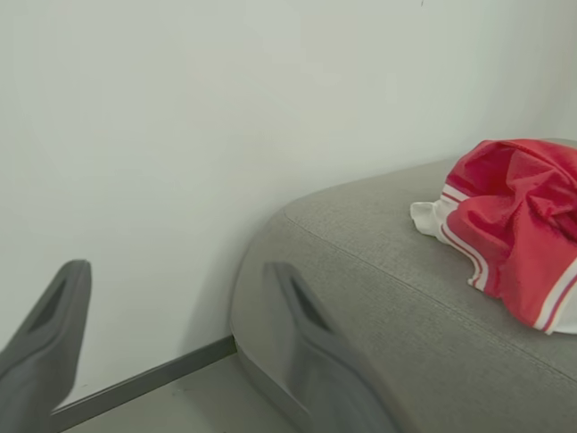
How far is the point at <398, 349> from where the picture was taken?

approximately 47.5 centimetres

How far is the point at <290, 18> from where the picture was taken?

approximately 55.2 centimetres

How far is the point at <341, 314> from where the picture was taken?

approximately 51.3 centimetres

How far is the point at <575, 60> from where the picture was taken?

approximately 116.4 centimetres

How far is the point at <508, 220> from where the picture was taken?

approximately 46.0 centimetres

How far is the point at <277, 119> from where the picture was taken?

approximately 61.0 centimetres

